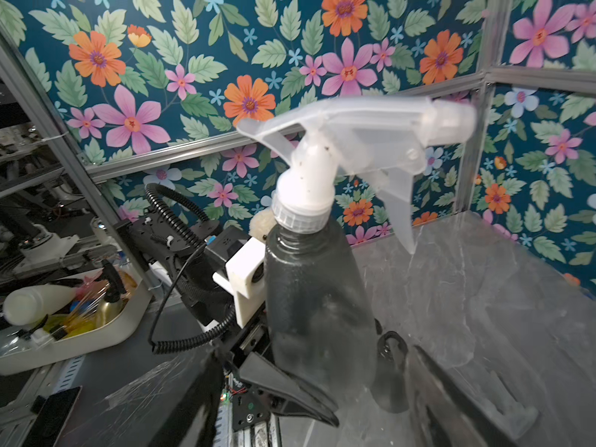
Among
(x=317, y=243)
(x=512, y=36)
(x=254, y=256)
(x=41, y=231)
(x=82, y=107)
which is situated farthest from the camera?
(x=41, y=231)

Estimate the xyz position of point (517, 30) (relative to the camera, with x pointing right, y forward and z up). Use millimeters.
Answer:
(504, 548, 414)

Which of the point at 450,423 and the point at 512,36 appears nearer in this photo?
the point at 450,423

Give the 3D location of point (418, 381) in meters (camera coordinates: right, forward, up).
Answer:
(0.040, 0.083, -0.049)

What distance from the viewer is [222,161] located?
0.63 metres

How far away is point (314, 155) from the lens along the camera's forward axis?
104 millimetres

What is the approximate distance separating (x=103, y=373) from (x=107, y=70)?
0.63 meters

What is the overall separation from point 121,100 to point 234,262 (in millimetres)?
541

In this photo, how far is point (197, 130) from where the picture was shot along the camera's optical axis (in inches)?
22.97

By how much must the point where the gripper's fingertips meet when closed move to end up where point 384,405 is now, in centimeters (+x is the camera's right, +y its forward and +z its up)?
(15.3, 36.0, -26.0)

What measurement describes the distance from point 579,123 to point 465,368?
51.6cm

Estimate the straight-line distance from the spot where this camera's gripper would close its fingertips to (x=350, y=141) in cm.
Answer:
8.1

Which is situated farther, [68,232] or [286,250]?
[68,232]

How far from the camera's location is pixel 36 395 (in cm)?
61.4

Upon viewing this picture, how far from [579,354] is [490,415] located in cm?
22.0

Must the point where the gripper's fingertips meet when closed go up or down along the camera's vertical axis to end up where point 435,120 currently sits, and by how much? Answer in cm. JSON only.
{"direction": "up", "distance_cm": 8.3}

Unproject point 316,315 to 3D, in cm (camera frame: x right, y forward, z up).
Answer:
(1.1, 14.5, -4.9)

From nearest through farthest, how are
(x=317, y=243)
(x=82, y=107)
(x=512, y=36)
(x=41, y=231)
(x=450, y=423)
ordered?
1. (x=450, y=423)
2. (x=317, y=243)
3. (x=82, y=107)
4. (x=512, y=36)
5. (x=41, y=231)

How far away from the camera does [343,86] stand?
23.49 inches

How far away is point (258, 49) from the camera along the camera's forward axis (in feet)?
1.73

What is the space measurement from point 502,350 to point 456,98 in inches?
23.15

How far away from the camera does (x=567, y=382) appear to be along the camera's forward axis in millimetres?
427

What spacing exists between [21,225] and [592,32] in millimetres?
1707

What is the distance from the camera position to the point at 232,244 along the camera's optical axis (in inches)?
7.74

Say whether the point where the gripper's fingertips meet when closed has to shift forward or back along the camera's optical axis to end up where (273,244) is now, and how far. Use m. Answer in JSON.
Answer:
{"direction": "forward", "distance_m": 0.040}

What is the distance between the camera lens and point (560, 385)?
42.7cm

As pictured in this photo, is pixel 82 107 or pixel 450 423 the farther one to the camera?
pixel 82 107
